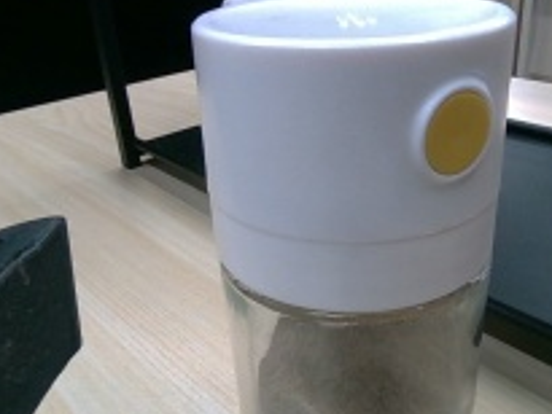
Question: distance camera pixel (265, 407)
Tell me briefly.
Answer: 12.5 centimeters or so.

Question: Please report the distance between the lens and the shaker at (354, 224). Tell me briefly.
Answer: About 9.4 centimeters from the camera.

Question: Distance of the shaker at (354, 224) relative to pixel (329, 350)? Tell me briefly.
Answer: Close to 2.8 centimeters.

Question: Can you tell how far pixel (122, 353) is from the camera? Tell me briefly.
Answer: Estimated at 22.2 centimeters.

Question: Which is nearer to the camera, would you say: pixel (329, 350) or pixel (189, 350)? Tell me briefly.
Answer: The nearer one is pixel (329, 350).

